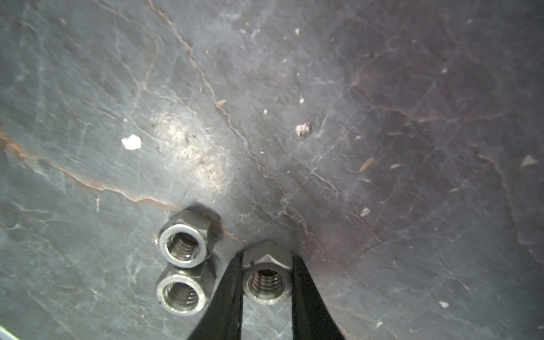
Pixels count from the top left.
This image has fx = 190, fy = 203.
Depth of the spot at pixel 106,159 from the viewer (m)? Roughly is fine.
0.08 meters from the camera.
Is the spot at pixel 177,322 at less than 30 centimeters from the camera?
yes
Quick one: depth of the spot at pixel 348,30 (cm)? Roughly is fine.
I'd say 7 centimeters.
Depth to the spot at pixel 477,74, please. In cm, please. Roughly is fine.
Close to 7 centimeters.
